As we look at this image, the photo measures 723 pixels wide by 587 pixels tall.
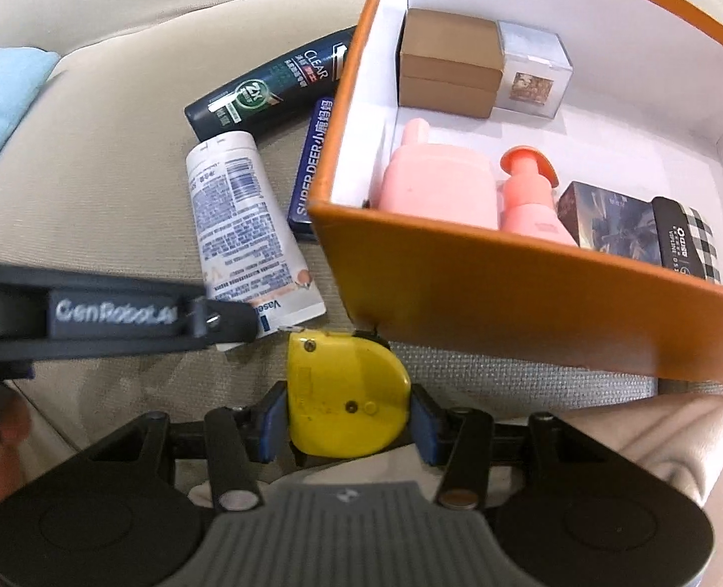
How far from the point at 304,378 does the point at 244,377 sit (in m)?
0.069

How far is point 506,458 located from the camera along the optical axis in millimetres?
78

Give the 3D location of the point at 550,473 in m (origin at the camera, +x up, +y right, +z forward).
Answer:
(-0.035, 0.037, 0.060)

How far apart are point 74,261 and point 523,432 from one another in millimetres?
270

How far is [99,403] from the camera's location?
0.544ft

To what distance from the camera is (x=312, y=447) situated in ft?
0.366

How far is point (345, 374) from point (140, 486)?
69mm

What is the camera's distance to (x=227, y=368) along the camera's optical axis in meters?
0.169

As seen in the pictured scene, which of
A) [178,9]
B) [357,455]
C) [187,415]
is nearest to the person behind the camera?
[357,455]

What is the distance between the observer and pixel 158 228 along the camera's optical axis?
8.07 inches

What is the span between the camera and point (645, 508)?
0.044m

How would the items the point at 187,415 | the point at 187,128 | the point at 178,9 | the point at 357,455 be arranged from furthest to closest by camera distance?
1. the point at 178,9
2. the point at 187,128
3. the point at 187,415
4. the point at 357,455

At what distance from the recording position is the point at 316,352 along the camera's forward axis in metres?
0.112

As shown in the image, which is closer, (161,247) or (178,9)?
(161,247)

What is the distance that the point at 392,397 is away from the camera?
0.365 feet

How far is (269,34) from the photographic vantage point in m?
0.274

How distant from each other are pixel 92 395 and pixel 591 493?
22.9 cm

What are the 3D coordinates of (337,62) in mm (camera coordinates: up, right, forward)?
(143, -14, 200)

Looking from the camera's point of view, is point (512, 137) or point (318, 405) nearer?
point (318, 405)

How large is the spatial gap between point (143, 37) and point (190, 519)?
1.550ft

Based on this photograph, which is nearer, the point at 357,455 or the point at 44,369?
the point at 357,455

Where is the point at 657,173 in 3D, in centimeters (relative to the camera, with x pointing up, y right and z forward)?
(8.8, 21.3, 19.5)

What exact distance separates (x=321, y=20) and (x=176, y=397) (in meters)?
0.333
